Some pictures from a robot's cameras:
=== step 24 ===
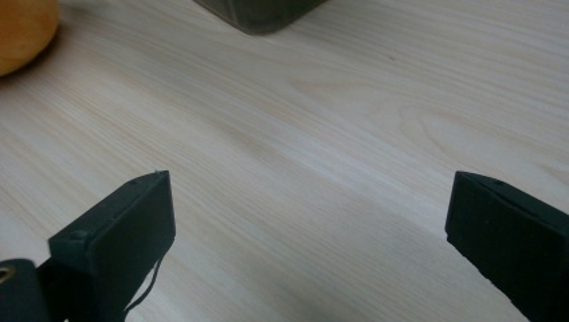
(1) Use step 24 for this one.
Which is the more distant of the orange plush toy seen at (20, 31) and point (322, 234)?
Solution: The orange plush toy seen at (20, 31).
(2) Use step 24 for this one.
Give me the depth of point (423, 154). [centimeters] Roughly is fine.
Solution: 17 cm.
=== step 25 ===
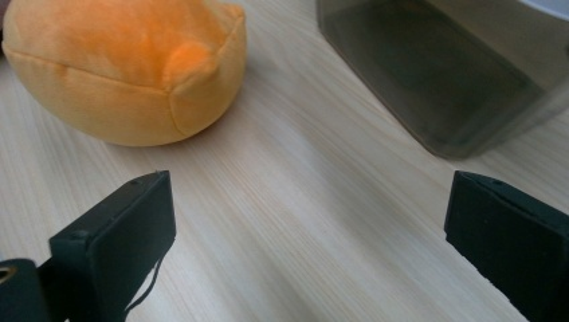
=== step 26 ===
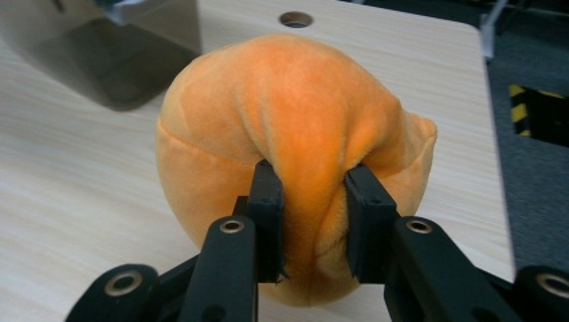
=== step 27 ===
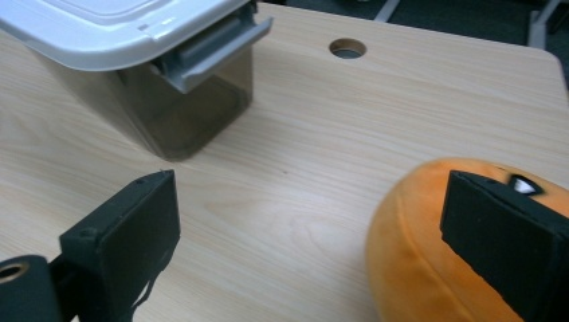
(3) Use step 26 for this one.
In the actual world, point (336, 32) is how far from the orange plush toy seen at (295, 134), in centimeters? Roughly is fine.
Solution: 36 cm.
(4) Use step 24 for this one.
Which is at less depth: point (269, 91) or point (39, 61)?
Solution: Point (269, 91).
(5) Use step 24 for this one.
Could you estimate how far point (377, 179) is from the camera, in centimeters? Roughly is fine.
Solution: 17 cm.
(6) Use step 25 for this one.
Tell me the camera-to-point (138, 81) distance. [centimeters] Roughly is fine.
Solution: 15 cm.
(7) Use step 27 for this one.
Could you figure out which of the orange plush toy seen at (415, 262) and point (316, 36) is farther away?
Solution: Point (316, 36).
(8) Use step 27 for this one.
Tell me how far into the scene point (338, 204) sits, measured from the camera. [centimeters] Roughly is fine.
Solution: 25 cm.
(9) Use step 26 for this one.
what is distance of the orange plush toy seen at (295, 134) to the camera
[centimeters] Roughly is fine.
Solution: 8 cm.
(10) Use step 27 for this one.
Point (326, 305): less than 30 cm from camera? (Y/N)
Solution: Y.
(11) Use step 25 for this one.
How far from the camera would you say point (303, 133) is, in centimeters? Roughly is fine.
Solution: 23 cm.
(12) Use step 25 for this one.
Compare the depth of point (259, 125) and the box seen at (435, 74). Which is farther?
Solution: Point (259, 125).
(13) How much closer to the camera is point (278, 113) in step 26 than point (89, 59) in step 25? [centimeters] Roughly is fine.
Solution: 6 cm.
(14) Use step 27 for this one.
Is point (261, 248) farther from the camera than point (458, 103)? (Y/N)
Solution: N.
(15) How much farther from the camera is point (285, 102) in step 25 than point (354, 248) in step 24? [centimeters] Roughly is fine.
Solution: 9 cm.
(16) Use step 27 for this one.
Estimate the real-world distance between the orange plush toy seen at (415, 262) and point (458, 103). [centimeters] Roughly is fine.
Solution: 25 cm.
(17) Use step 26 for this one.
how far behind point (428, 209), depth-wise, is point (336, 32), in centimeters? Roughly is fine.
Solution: 17 cm.
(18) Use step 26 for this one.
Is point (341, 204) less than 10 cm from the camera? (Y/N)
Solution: Y.
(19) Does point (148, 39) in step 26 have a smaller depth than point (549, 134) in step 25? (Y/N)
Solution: N.
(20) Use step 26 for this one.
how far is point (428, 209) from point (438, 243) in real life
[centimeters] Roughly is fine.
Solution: 19 cm.
